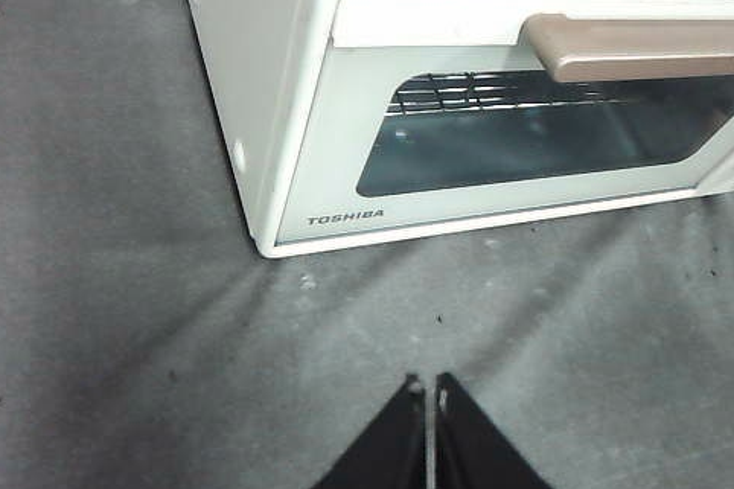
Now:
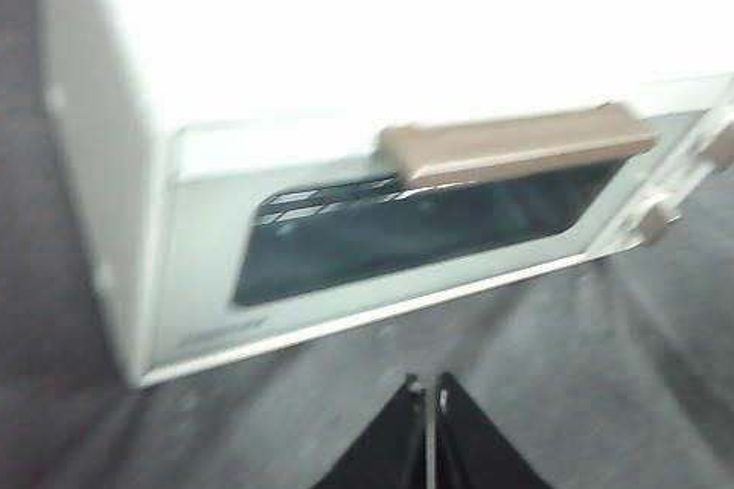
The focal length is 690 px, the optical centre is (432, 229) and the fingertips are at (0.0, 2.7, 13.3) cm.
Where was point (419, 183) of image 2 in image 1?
[562, 75]
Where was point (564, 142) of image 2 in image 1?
[709, 48]
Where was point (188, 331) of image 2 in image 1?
[316, 210]
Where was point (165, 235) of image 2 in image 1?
[311, 105]
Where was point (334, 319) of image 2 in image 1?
[446, 221]
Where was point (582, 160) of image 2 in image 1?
[724, 69]
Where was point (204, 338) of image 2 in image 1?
[329, 220]
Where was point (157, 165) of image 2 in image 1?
[317, 26]
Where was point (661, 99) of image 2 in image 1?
out of view
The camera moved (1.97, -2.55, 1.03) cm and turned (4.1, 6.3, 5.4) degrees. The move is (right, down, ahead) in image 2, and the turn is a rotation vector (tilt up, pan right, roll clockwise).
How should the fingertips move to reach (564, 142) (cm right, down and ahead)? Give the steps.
Same point in image 1: (709, 48)
Lens distortion: small
Corrected for the turn = (709, 48) rotated by (-4.1, -6.3, -5.4) degrees = (606, 85)
Parallax in y = 85 − 142 = -57 px
Pixels from centre = 85 − 229 = -144 px
Depth = (focal length × move down − pixels from centre × move ahead) / parallax = (690 × (-2.55) − (-144) × 1.03) / (-57) = (-1759.5 − (-148.32)) / (-57) = -1611.18 / (-57) = 28.3 cm
Right of the camera = (x − centre x) × depth / focal length = (564 − 432) × 28.3 / 690 = 5.4 cm
Down from the camera = (y − centre y) × depth / focal length = (142 − 229) × 28.3 / 690 = -3.6 cm
From the fingertips = (right, down, depth) − fingertips = (5.4, -3.6, 28.3) − (0.0, 2.7, 13.3) = (5.4, -6.3, 15.0) cm
Between the fingers? no
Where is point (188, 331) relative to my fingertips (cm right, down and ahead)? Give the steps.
Same point in image 1: (316, 210)
Lens distortion: small
Corrected for the turn = (316, 210) rotated by (-4.1, -6.3, -5.4) degrees = (237, 274)
Parallax in y = 274 − 331 = -57 px
Pixels from centre = 274 − 229 = 45 px
Depth = (focal length × move down − pixels from centre × move ahead) / parallax = (690 × (-2.55) − 45 × 1.03) / (-57) = (-1759.5 − 46.35) / (-57) = -1805.85 / (-57) = 31.7 cm
Right of the camera = (x − centre x) × depth / focal length = (188 − 432) × 31.7 / 690 = -11.2 cm
Down from the camera = (y − centre y) × depth / focal length = (331 − 229) × 31.7 / 690 = 4.7 cm
From the fingertips = (right, down, depth) − fingertips = (-11.2, 4.7, 31.7) − (0.0, 2.7, 13.3) = (-11.2, 2.0, 18.4) cm
Between the fingers? no
